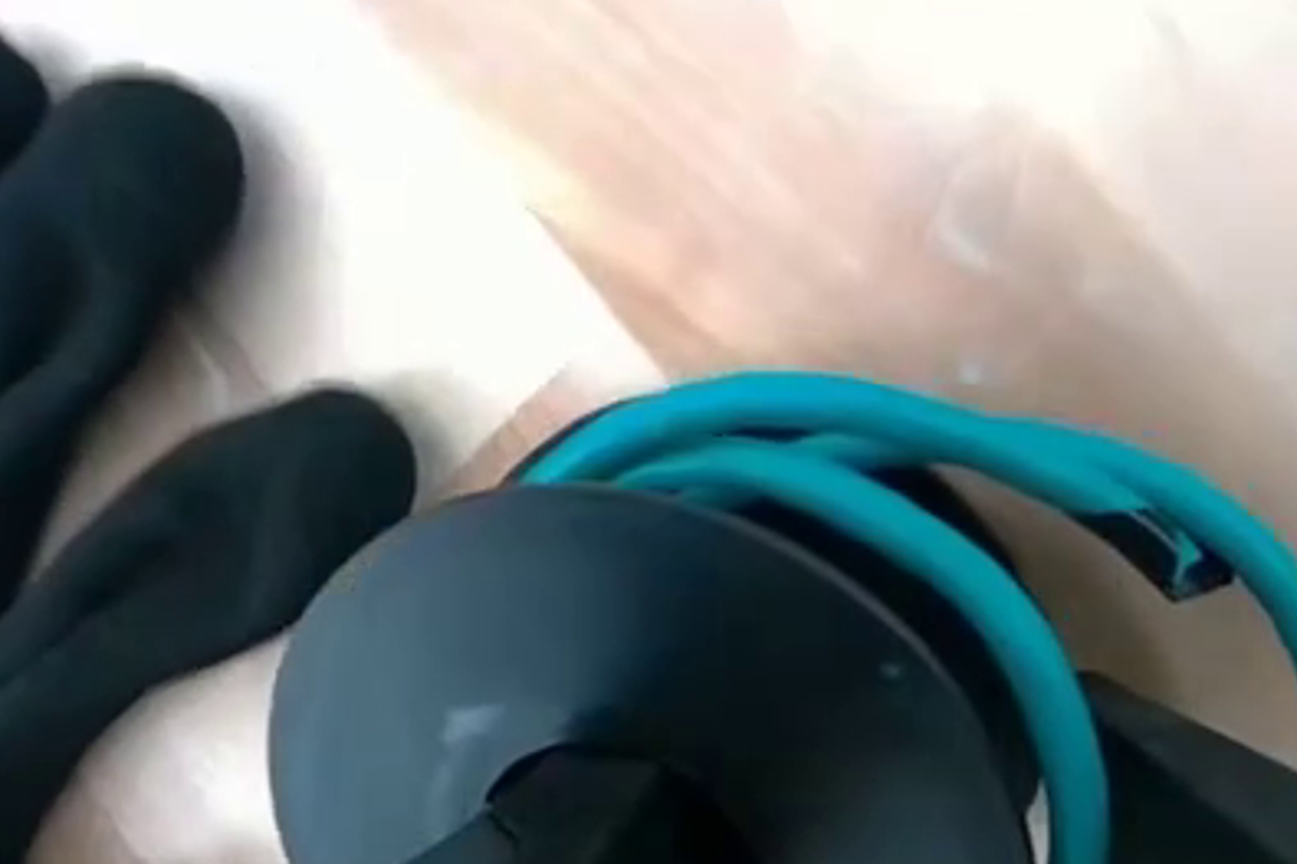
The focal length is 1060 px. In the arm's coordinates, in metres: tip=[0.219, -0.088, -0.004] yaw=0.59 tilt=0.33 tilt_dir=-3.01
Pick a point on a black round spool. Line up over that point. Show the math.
Black round spool: at (661, 737)
Going straight down, the gripper lands at: (874, 726)
Gap right in the picture ≈ -0.011 m
Gap up in the picture ≈ 0.009 m
Picture right, in the arm's axes = (cos(yaw), sin(yaw)) = (cos(0.59), sin(0.59)) = (0.831, 0.556)
Picture up, in the arm's axes = (-sin(yaw), cos(yaw)) = (-0.556, 0.831)
Move = gap right × picture right + gap up × picture up = -0.011 × (0.831, 0.556) + 0.009 × (-0.556, 0.831) = (-0.014, 0.001) m
Goal = tip + move = (0.219, -0.088) + (-0.014, 0.001) = (0.205, -0.087) m
Length of the move = √((-0.014)² + 0.001²) = 0.014 m
Lined up before the move (within 0.02 m)? 0.014 < 0.02, so yes
